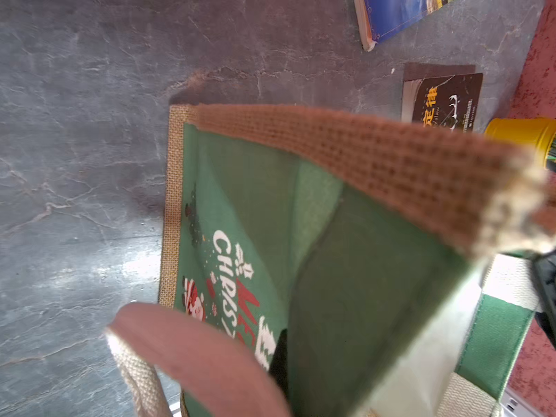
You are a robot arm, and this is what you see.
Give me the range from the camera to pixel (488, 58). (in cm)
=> The camera is 42.5 centimeters from pixel (488, 58).
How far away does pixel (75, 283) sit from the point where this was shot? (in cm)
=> It's 22.3 centimeters away.
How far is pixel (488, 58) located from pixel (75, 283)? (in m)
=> I get 0.713 meters.
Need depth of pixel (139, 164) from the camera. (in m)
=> Approximately 0.218 meters.
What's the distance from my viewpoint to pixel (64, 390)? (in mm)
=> 244 millimeters, roughly.
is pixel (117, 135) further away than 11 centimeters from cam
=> yes
